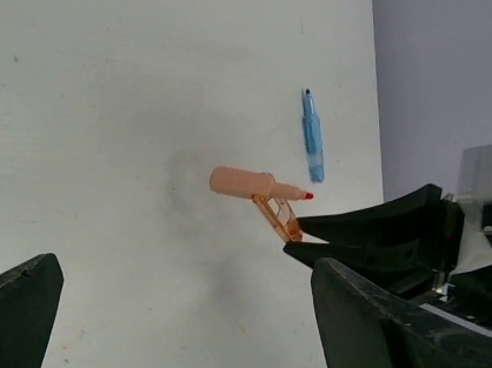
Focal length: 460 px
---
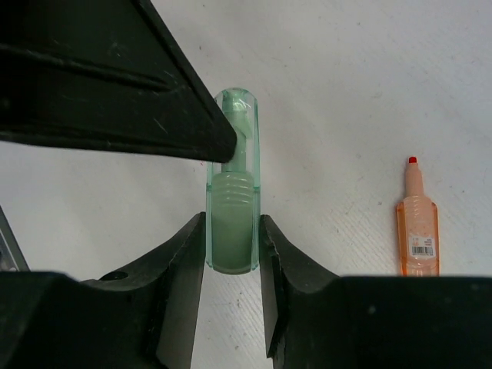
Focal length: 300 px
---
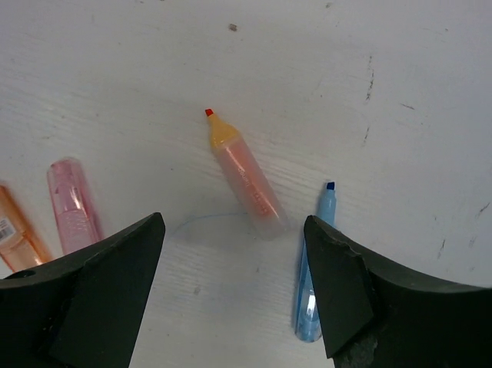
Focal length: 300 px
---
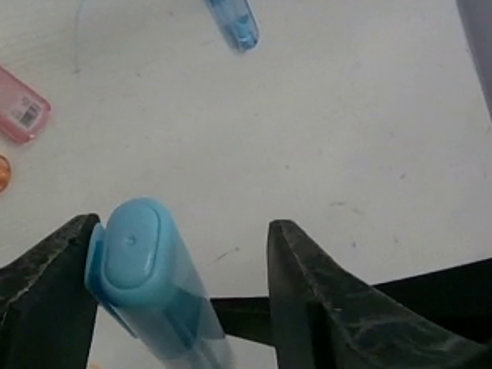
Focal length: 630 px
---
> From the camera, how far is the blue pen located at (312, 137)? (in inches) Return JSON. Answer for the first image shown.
{"result_in": 22.9}
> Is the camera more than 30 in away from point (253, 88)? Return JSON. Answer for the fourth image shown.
{"result": false}
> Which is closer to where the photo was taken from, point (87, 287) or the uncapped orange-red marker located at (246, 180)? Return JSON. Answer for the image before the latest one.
{"result": "point (87, 287)"}
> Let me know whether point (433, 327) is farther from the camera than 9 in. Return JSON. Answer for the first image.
{"result": false}
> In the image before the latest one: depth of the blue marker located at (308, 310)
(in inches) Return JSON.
{"result_in": 8.5}
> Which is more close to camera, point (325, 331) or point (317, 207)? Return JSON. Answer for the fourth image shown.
{"result": "point (325, 331)"}
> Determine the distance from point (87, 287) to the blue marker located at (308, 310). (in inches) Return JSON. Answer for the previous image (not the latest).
{"result_in": 6.8}
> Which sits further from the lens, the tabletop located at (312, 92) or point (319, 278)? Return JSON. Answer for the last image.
{"result": "tabletop located at (312, 92)"}
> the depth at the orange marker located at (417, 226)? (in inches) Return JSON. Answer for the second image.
{"result_in": 8.3}
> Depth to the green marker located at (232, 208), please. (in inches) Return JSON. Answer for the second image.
{"result_in": 5.3}
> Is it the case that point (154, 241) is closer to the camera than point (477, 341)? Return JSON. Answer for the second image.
{"result": false}
